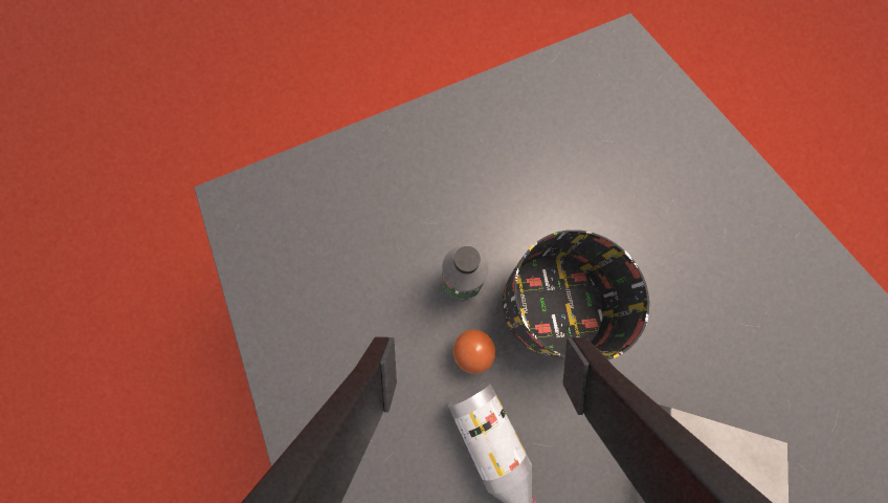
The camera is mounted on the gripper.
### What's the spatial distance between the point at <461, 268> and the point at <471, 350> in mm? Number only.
115

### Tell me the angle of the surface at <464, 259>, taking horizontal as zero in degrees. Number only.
0

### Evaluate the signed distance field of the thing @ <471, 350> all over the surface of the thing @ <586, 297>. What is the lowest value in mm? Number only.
33

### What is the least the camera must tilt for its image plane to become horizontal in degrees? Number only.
17

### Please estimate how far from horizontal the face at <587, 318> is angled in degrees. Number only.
0

